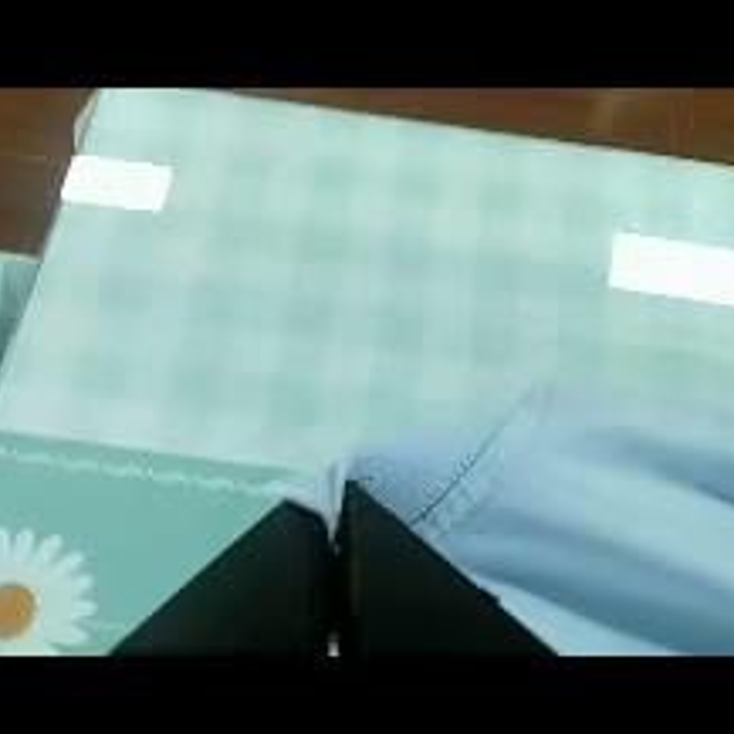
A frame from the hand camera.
Tell me the distance between the camera and point column 441, row 295. I need it in cm. Round it.
69 cm

What is the depth value of point column 478, row 299? I need it in cm. Round it.
69 cm

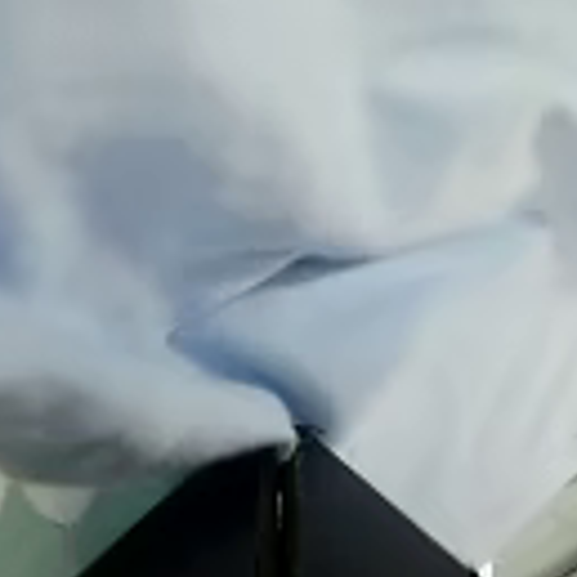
Tell me the distance between the camera and point column 292, row 38. I need it in cm. Round it.
15 cm

What is the depth value of point column 42, row 118? I need it in cm. Round it.
13 cm

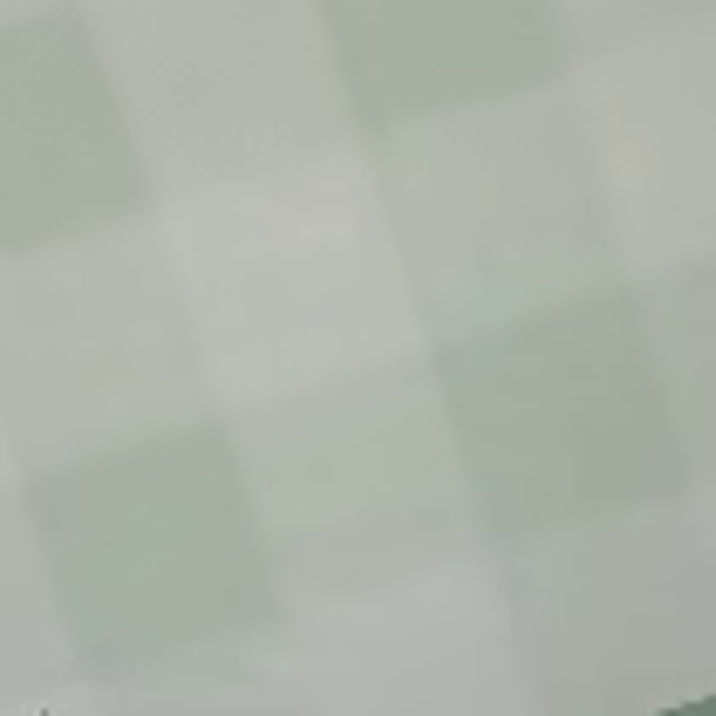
Tell me the distance between the camera and point column 3, row 630. I need it in cm. Round it.
30 cm

What is the depth value of point column 589, row 139? I need it in cm. Round it.
30 cm

